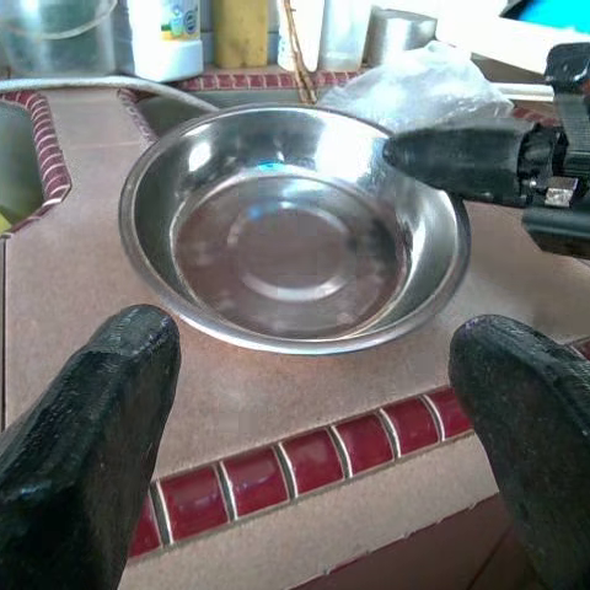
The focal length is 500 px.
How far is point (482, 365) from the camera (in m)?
0.09
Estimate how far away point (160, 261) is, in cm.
19.8
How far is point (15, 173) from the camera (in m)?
0.49
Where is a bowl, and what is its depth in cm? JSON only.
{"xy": [271, 226], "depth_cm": 23.6}
